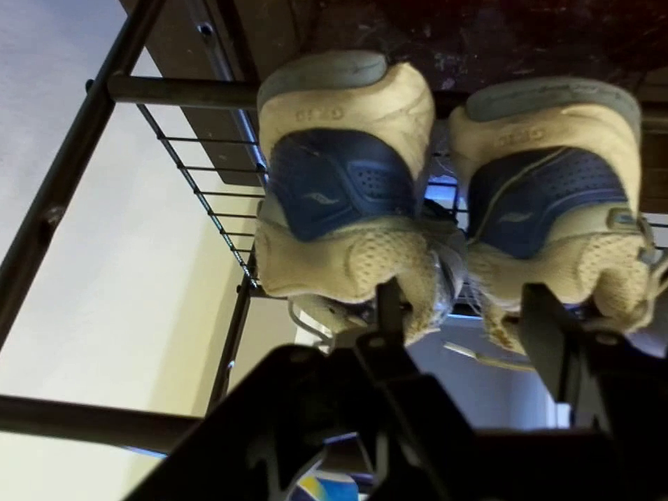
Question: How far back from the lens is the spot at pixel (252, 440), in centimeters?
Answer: 9.3 cm.

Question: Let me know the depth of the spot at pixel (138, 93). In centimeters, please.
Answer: 28.2 cm.

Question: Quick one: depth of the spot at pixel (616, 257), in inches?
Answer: 7.4 in.

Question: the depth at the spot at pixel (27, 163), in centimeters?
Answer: 65.9 cm.

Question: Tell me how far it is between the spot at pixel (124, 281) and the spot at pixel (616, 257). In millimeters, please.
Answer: 824 mm.

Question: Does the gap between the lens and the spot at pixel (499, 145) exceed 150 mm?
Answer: Yes.

